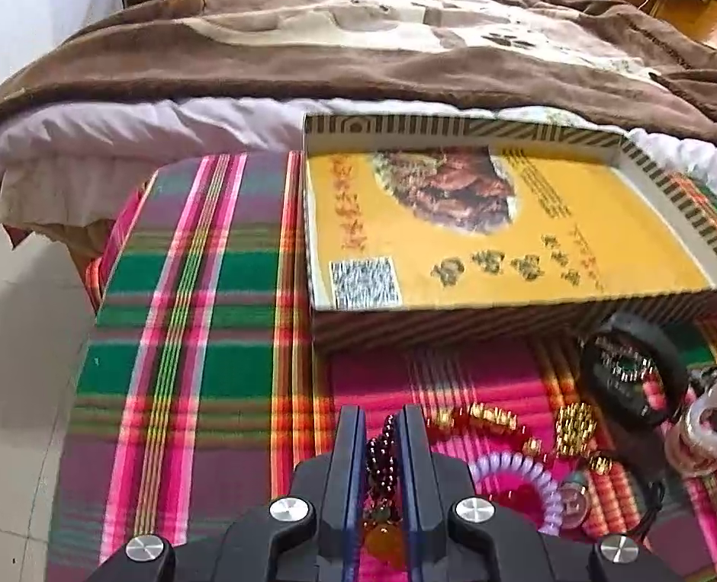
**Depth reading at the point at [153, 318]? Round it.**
Measured from the camera, the point at [153, 318] is 26 cm away.

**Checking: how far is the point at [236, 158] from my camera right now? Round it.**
In this image, the depth of the point at [236, 158] is roughly 39 cm.

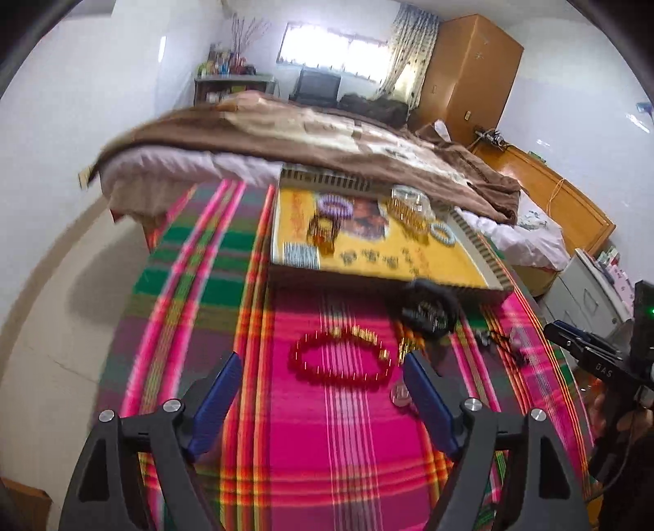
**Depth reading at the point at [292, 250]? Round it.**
Measured from the camera, the point at [292, 250] is 27 cm away.

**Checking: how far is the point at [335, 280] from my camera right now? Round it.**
In this image, the depth of the point at [335, 280] is roughly 23 cm.

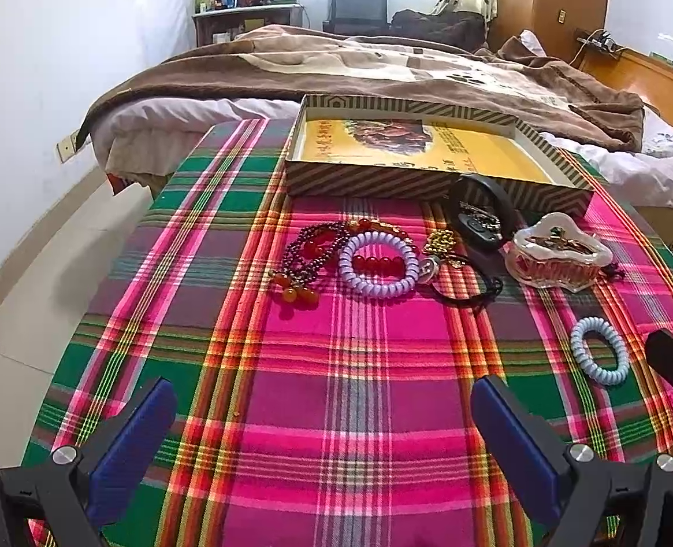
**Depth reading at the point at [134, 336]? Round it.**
Measured from the camera, the point at [134, 336] is 19 cm away.

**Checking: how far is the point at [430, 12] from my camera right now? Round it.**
In this image, the depth of the point at [430, 12] is roughly 213 cm.

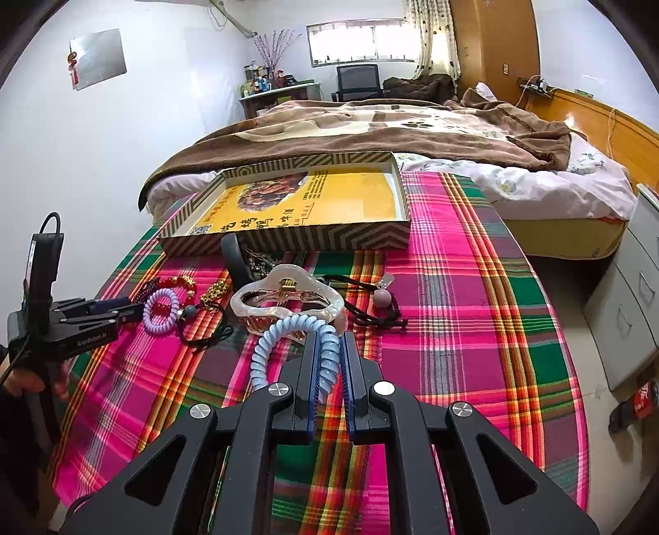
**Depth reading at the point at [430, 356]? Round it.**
Measured from the camera, the point at [430, 356] is 17 cm away.

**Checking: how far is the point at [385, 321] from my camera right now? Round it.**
In this image, the depth of the point at [385, 321] is roughly 19 cm.

